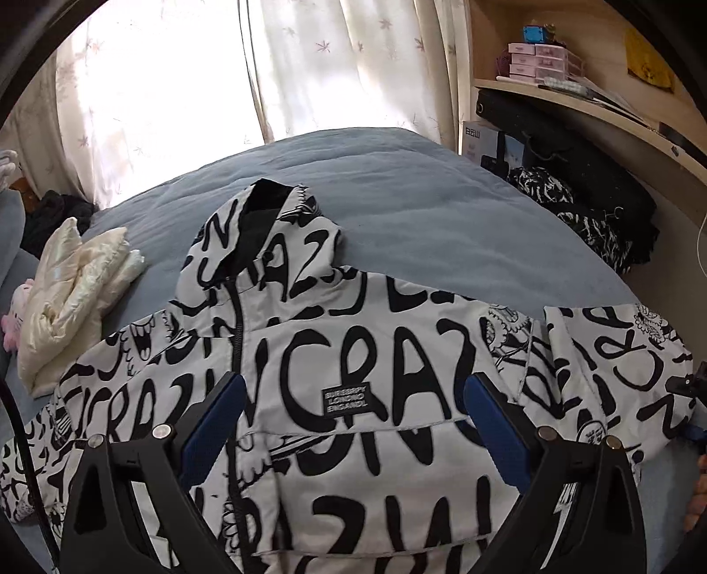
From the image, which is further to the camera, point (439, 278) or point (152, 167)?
point (152, 167)

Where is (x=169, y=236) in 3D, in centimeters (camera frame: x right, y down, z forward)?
(-39.9, -13.9, 48.6)

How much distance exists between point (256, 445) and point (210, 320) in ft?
0.577

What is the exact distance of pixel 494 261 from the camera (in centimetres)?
33.8

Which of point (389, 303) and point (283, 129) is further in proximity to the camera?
point (283, 129)

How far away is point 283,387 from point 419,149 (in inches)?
29.17

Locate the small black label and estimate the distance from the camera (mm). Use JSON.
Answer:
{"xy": [346, 401], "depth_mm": 229}

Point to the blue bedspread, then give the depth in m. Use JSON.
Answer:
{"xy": [423, 212], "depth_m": 0.440}

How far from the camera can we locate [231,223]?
1.314ft

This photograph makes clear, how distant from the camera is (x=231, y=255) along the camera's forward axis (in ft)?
1.202

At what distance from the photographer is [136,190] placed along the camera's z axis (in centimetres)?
89.5

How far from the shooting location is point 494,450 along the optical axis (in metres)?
0.077

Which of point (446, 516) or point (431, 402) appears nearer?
point (446, 516)

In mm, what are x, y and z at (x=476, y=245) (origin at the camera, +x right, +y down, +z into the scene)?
(182, -80, 365)

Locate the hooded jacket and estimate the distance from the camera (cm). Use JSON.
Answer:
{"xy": [353, 379], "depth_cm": 24.5}

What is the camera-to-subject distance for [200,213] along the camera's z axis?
0.534 metres

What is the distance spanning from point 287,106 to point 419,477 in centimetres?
120.7

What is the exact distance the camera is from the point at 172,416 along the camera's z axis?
21.6 centimetres

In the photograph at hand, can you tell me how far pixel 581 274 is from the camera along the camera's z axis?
29.7 cm

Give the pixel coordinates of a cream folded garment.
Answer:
(74, 291)

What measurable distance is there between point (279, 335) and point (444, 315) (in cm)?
17.7
